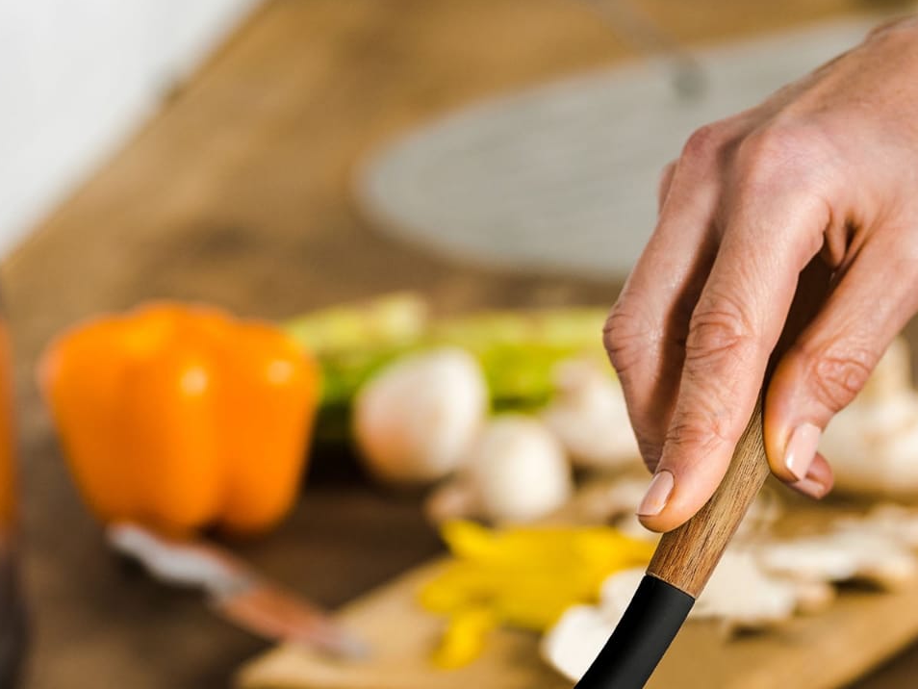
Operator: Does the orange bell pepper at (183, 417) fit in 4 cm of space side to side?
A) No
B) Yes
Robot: A
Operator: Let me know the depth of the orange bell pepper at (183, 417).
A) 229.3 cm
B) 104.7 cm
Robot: B
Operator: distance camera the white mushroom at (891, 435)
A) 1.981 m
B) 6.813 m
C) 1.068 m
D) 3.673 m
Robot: C
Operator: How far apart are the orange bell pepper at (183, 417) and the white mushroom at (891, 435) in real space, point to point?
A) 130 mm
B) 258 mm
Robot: B
